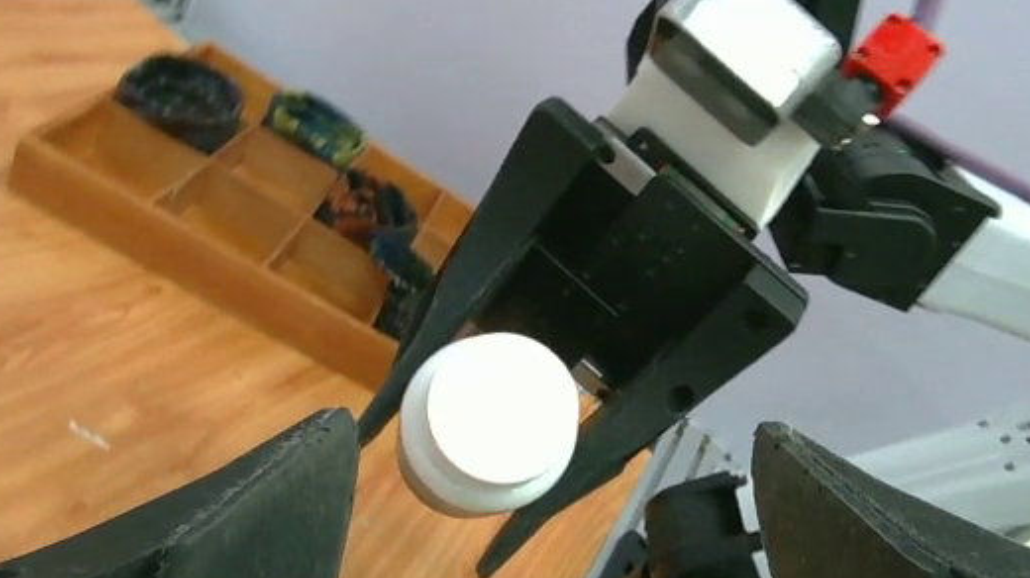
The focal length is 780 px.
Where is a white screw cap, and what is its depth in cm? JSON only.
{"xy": [492, 410], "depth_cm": 19.3}
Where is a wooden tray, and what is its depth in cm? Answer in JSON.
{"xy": [254, 196], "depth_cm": 60.5}
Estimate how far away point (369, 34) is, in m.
0.804
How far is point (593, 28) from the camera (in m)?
0.720
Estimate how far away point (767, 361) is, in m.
0.790
